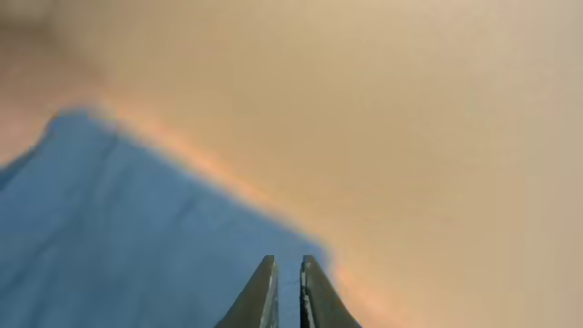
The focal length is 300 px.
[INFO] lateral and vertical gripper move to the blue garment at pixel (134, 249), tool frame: left 89 millimetres and down 45 millimetres
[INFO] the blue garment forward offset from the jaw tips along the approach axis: 58 millimetres
